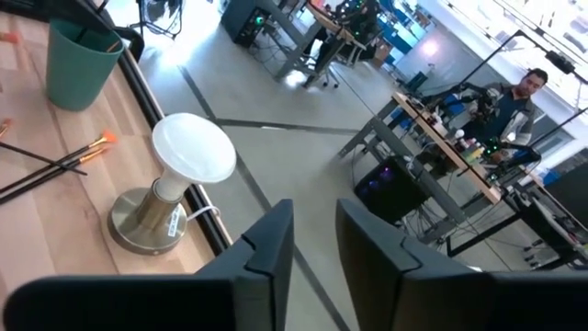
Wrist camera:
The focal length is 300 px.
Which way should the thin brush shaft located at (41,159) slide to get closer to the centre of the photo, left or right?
right
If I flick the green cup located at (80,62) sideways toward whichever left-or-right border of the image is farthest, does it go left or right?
right
